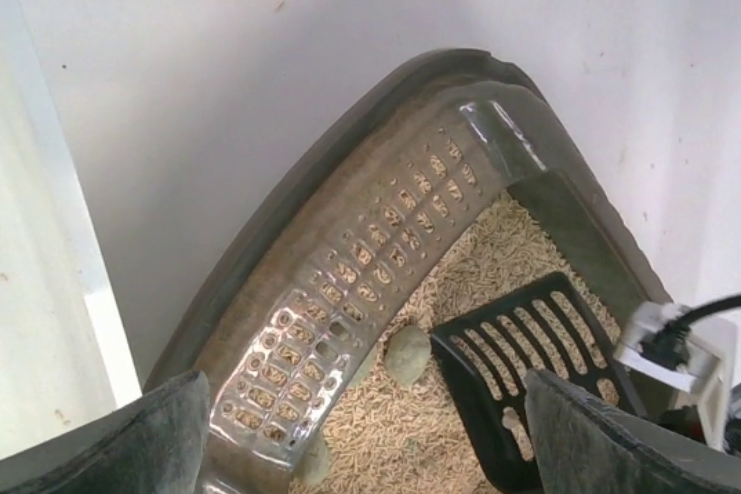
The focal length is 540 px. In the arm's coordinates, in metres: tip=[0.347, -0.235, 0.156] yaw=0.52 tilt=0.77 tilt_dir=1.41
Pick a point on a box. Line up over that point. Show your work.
Box: at (330, 220)
Where the gripper would land: (273, 320)
Error right in the picture ≈ 0.026 m
Error up in the picture ≈ 0.036 m
Picture right, in the arm's axes = (cos(yaw), sin(yaw)) = (cos(0.52), sin(0.52)) = (0.868, 0.497)
Picture up, in the arm's axes = (-sin(yaw), cos(yaw)) = (-0.497, 0.868)
Move = error right × picture right + error up × picture up = 0.026 × (0.868, 0.497) + 0.036 × (-0.497, 0.868) = (0.005, 0.044) m
Goal = tip + move = (0.347, -0.235) + (0.005, 0.044) = (0.352, -0.191) m
Distance to move = √(0.005² + 0.044²) = 0.044 m
Lined up to begin with (within 0.02 m)? 0.044 ≥ 0.02, so no
